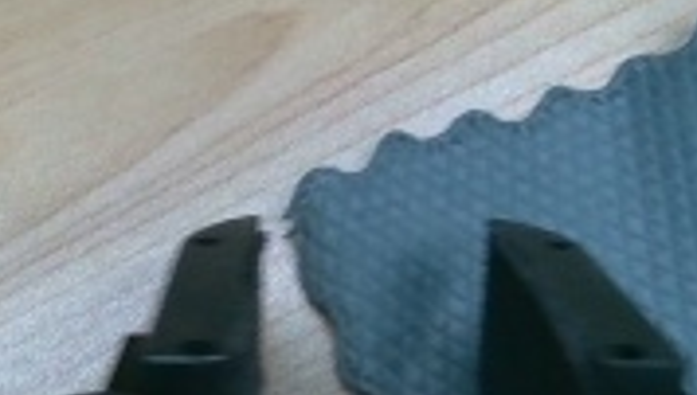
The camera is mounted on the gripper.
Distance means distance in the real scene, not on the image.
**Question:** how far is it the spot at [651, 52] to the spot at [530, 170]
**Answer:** 0.037 m.

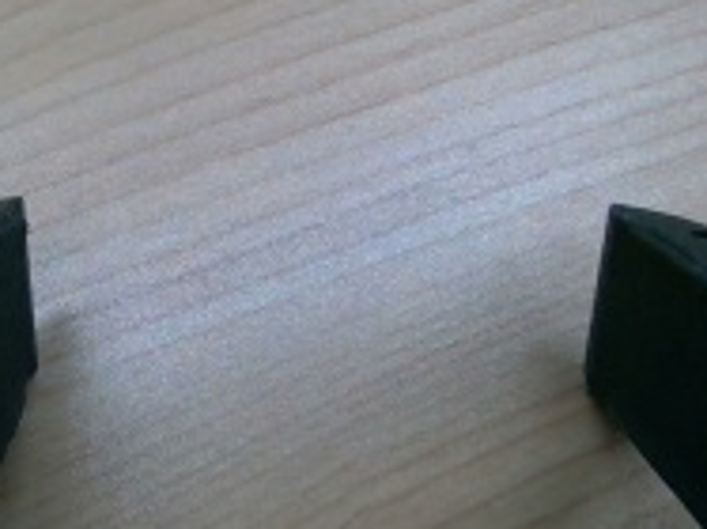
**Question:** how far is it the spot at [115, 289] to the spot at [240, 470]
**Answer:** 0.029 m.

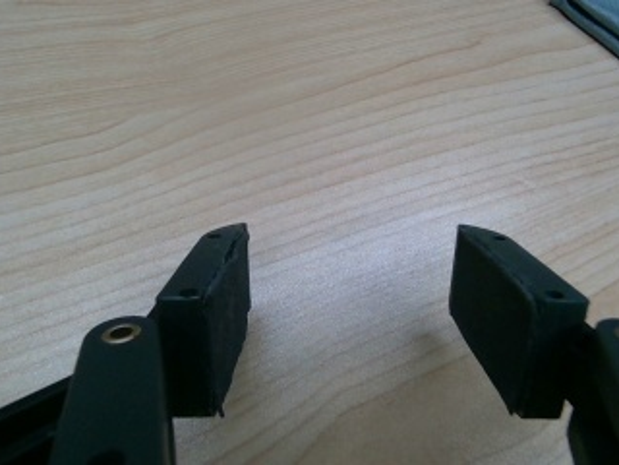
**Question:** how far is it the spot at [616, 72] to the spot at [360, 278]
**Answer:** 0.159 m.

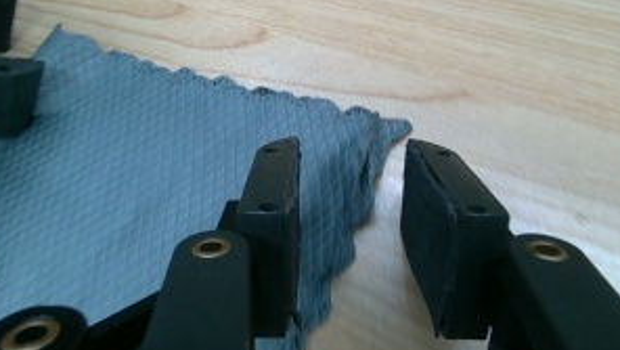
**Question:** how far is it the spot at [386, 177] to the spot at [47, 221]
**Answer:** 0.093 m.

